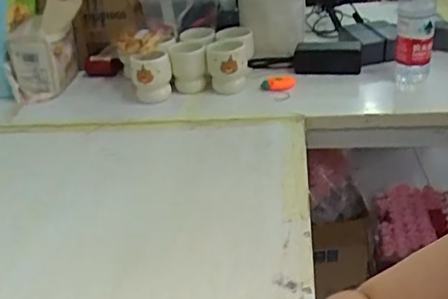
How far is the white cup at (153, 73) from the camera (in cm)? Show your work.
Endpoints: (151, 51), (151, 103)
Real span ≈ 10.2 cm
Apparent span = 103 − 51 = 52 px
Focal length ≈ 510 px
Depth = focal length × real span / apparent span = 510 × 10.2 / 52 = 100.0 cm
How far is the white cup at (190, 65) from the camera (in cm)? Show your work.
Endpoints: (187, 41), (187, 94)
Real span ≈ 10.6 cm
Apparent span = 94 − 41 = 53 px
Depth = focal length × real span / apparent span = 510 × 10.6 / 53 = 102.0 cm
